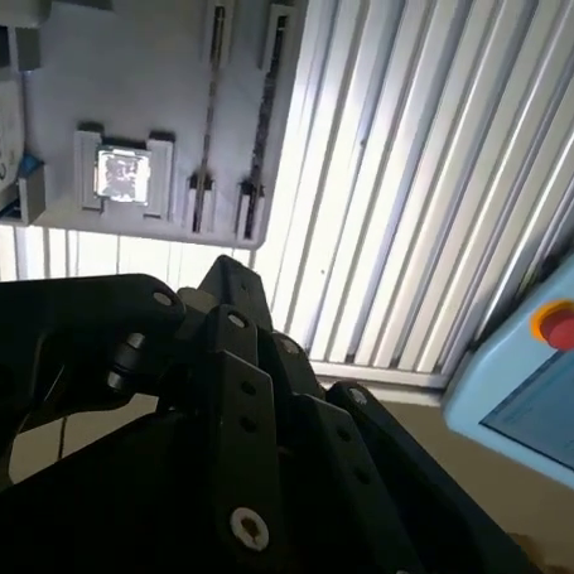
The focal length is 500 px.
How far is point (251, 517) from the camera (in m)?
0.065
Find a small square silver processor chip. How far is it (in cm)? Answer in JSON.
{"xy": [124, 169], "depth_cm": 33.1}
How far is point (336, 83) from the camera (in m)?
0.322
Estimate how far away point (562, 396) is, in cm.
40.9
